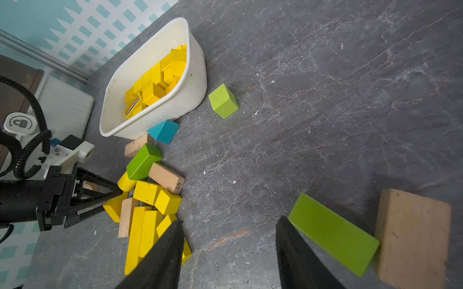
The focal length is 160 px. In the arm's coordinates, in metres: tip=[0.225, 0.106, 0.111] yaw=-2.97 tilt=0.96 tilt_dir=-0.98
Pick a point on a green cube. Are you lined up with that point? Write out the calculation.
Green cube: pixel (224, 104)
Going straight down, the gripper lands at: (276, 222)
Error right in the picture ≈ -0.051 m
Error up in the picture ≈ 0.140 m
Picture right, in the arm's axes = (cos(yaw), sin(yaw)) = (cos(-2.97), sin(-2.97)) = (-0.985, -0.171)
Picture up, in the arm's axes = (-sin(yaw), cos(yaw)) = (0.171, -0.985)
Move = error right · picture right + error up · picture up = -0.051 · (-0.985, -0.171) + 0.140 · (0.171, -0.985) = (0.074, -0.129) m
Goal = tip + move = (0.225, 0.106) + (0.074, -0.129) = (0.299, -0.023) m
Length of the move = √(0.074² + (-0.129)²) = 0.149 m
Lined up (within 0.02 m)? 0.149 ≥ 0.02, so no
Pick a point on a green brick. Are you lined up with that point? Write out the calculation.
Green brick: pixel (349, 244)
Going straight down, the gripper lands at: (276, 222)
Error right in the picture ≈ 0.062 m
Error up in the picture ≈ -0.011 m
Picture right, in the arm's axes = (cos(yaw), sin(yaw)) = (cos(-2.97), sin(-2.97)) = (-0.985, -0.171)
Picture up, in the arm's axes = (-sin(yaw), cos(yaw)) = (0.171, -0.985)
Move = error right · picture right + error up · picture up = 0.062 · (-0.985, -0.171) + (-0.011) · (0.171, -0.985) = (-0.063, 0.000) m
Goal = tip + move = (0.225, 0.106) + (-0.063, 0.000) = (0.162, 0.106) m
Length of the move = √((-0.063)² + 0.000²) = 0.063 m
Lined up (within 0.02 m)? 0.063 ≥ 0.02, so no
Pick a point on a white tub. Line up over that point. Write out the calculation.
White tub: pixel (185, 96)
Going straight down, the gripper lands at: (276, 222)
Error right in the picture ≈ -0.114 m
Error up in the picture ≈ 0.166 m
Picture right, in the arm's axes = (cos(yaw), sin(yaw)) = (cos(-2.97), sin(-2.97)) = (-0.985, -0.171)
Picture up, in the arm's axes = (-sin(yaw), cos(yaw)) = (0.171, -0.985)
Move = error right · picture right + error up · picture up = -0.114 · (-0.985, -0.171) + 0.166 · (0.171, -0.985) = (0.141, -0.144) m
Goal = tip + move = (0.225, 0.106) + (0.141, -0.144) = (0.366, -0.038) m
Length of the move = √(0.141² + (-0.144)²) = 0.202 m
Lined up before moving (within 0.02 m)? 0.202 ≥ 0.02, so no
